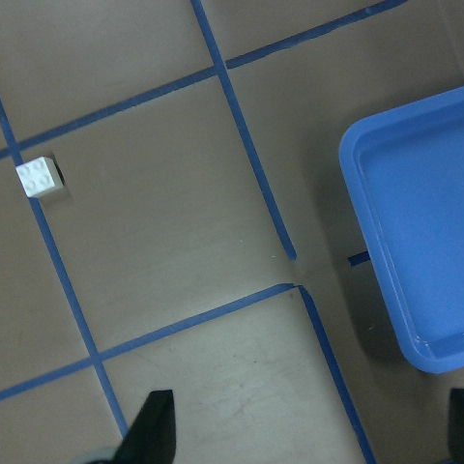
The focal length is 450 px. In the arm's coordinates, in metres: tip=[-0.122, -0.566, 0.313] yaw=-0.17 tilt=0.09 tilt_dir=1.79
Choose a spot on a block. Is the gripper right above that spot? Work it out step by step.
Block: at (39, 176)
Spot straight below the gripper: (301, 280)
Offset right in the picture ≈ -0.275 m
Offset up in the picture ≈ 0.113 m
Picture right, in the arm's axes = (cos(yaw), sin(yaw)) = (cos(-0.17), sin(-0.17)) = (0.986, -0.169)
Picture up, in the arm's axes = (-sin(yaw), cos(yaw)) = (0.169, 0.986)
Move = offset right × picture right + offset up × picture up = -0.275 × (0.986, -0.169) + 0.113 × (0.169, 0.986) = (-0.252, 0.158) m
Target = tip + move = (-0.122, -0.566) + (-0.252, 0.158) = (-0.374, -0.408) m
Length of the move = √((-0.252)² + 0.158²) = 0.297 m
Lined up (within 0.02 m)? 0.297 ≥ 0.02, so no
